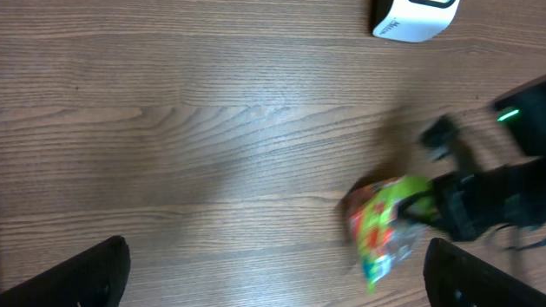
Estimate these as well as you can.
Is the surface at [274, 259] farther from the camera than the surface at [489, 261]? No.
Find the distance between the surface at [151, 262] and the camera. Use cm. 35.2 cm.
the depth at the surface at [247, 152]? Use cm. 37.1 cm.
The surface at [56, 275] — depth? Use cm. 7.0 cm.
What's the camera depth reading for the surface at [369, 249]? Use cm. 35.1 cm.
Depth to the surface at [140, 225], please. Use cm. 34.7 cm.
